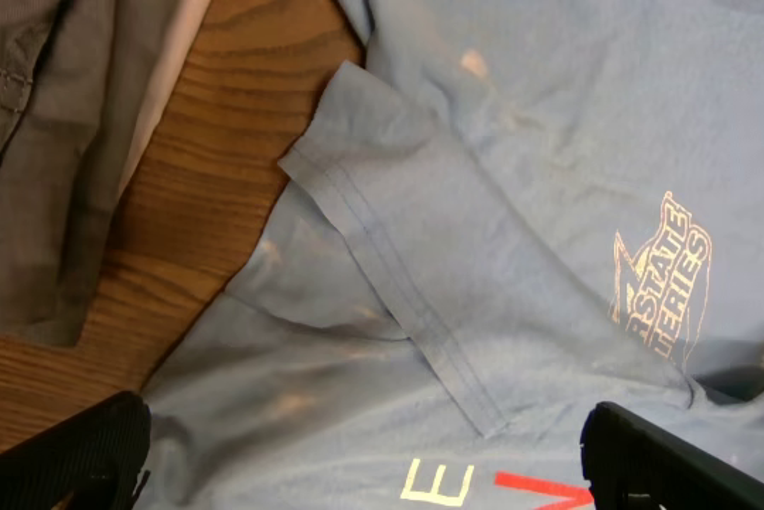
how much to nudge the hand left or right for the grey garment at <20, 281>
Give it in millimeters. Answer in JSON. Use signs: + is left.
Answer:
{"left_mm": 99}
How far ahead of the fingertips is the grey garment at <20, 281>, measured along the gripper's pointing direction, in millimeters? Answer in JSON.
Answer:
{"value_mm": 43}
